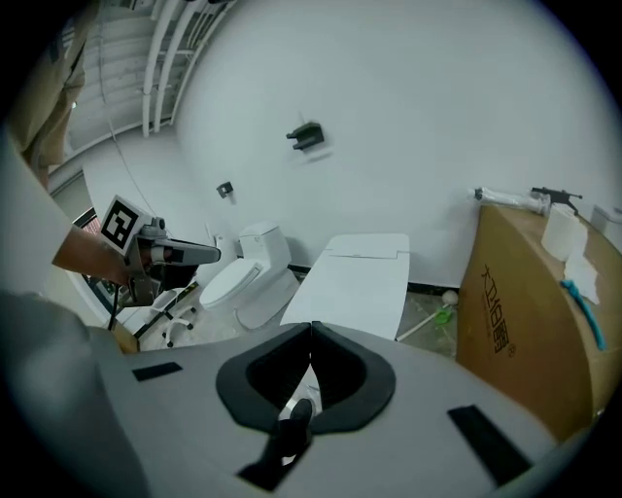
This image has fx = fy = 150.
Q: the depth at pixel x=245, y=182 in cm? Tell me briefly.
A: 119.6 centimeters from the camera.
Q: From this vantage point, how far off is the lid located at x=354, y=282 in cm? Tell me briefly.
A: The depth is 50.6 centimeters.
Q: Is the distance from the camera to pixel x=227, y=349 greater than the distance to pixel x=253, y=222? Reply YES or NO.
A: NO.
